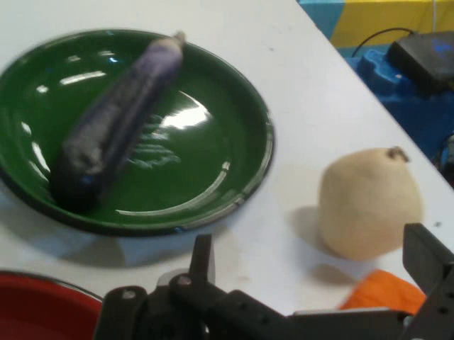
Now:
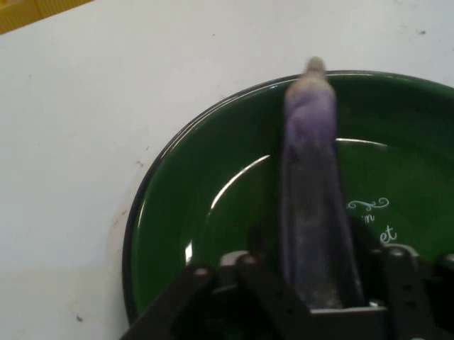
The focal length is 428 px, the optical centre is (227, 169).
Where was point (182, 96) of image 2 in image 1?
[93, 26]
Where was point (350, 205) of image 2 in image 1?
[152, 116]
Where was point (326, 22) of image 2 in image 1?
[219, 20]
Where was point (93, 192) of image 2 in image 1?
[3, 56]
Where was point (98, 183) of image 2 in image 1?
[9, 52]
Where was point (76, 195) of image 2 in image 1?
out of view
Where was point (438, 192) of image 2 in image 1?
[206, 128]
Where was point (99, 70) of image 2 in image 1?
out of view
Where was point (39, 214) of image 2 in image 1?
out of view
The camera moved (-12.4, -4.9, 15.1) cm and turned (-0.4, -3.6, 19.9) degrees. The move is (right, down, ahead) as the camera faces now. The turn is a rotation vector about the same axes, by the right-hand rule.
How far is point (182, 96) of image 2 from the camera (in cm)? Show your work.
Match in image 1: (93, 26)
Lens distortion: small
Without the rotation = (93, 26) rotated by (0.4, 3.6, -19.9) degrees = (81, 74)
Shift in x = 81 - 182 = -101 px
Pixels from centre = 81 - 227 = -146 px
Depth = (focal length * move right - pixels from centre * move ahead) / shift = (428 * (-12.4) - (-146) * 15.1) / (-101) = (-5307.2 - (-2204.6)) / (-101) = -3102.6 / (-101) = 30.7 cm
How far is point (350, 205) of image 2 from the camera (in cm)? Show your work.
Match in image 1: (152, 116)
Lens distortion: small
Without the rotation = (152, 116) rotated by (0.4, 3.6, -19.9) degrees = (165, 137)
Shift in x = 165 - 350 = -185 px
Pixels from centre = 165 - 227 = -62 px
Depth = (focal length * move right - pixels from centre * move ahead) / shift = (428 * (-12.4) - (-62) * 15.1) / (-185) = (-5307.2 - (-936.2)) / (-185) = -4371 / (-185) = 23.6 cm
